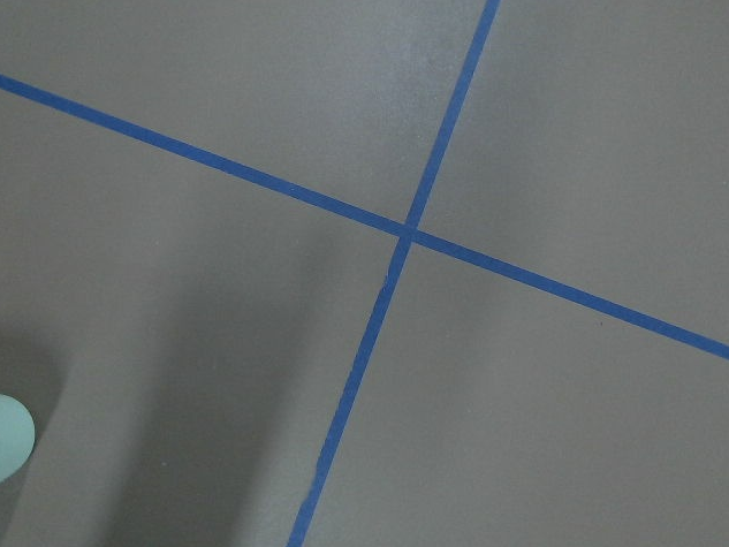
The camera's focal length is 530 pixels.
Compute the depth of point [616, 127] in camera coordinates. About 16.7 in.
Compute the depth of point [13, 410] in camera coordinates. About 13.6 in.
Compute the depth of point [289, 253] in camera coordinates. About 15.5 in.
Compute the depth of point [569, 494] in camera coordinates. About 15.3 in.
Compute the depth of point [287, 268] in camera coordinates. About 15.4 in.
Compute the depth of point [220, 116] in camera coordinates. About 15.8 in.
